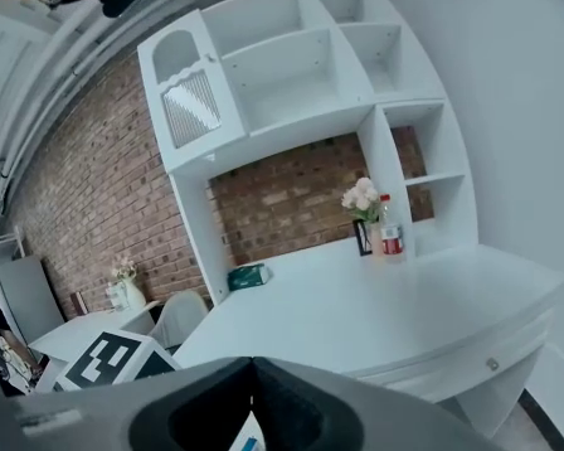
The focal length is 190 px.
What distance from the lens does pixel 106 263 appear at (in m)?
0.981

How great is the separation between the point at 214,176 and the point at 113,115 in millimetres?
882

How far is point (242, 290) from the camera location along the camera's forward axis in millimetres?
739

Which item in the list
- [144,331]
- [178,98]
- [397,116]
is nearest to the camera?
[178,98]

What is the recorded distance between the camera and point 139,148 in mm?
902

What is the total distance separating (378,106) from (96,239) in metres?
1.715

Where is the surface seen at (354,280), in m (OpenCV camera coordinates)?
(0.232, 0.166, 0.571)

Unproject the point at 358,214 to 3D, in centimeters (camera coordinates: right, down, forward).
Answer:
(28.9, -4.5, 71.5)

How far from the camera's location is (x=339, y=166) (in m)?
0.865

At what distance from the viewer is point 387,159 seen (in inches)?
23.56

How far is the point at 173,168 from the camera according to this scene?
0.578 meters

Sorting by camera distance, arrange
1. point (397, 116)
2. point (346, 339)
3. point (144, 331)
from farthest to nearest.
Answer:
point (144, 331)
point (397, 116)
point (346, 339)

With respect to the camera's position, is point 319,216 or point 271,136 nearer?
point 271,136

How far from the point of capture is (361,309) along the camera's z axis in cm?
40.4

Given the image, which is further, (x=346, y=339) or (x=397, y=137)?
(x=397, y=137)

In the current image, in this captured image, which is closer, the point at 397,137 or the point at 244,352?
the point at 244,352

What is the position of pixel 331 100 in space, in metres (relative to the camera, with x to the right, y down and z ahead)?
(0.221, -0.539, 0.765)

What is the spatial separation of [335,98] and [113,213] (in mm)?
1375

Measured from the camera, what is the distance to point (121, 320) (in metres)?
0.712

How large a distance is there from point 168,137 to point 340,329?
2.496 ft

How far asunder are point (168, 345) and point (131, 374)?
100.0 cm

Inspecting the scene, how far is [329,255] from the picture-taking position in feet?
2.675

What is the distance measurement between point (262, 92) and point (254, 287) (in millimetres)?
844
